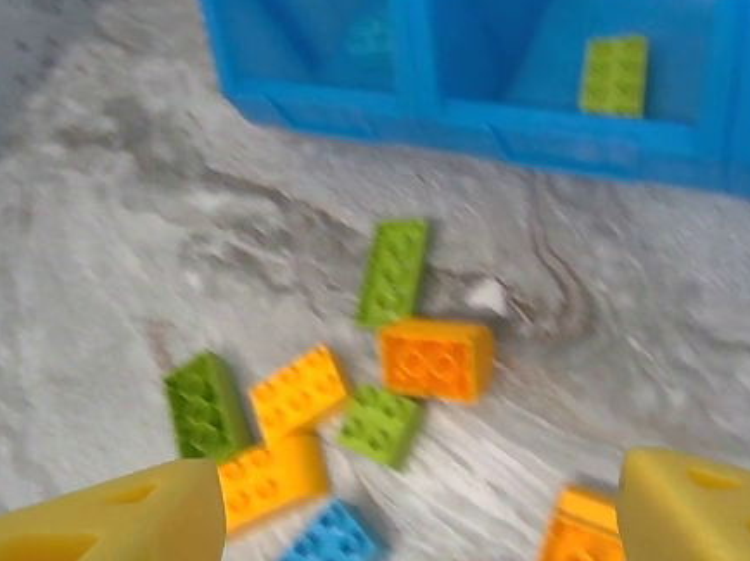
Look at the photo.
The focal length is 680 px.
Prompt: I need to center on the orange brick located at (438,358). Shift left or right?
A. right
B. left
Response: A

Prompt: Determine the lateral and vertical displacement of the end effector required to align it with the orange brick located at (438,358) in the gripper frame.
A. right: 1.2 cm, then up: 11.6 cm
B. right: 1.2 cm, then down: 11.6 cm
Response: B

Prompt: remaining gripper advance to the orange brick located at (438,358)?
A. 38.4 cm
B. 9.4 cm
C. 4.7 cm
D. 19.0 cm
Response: D

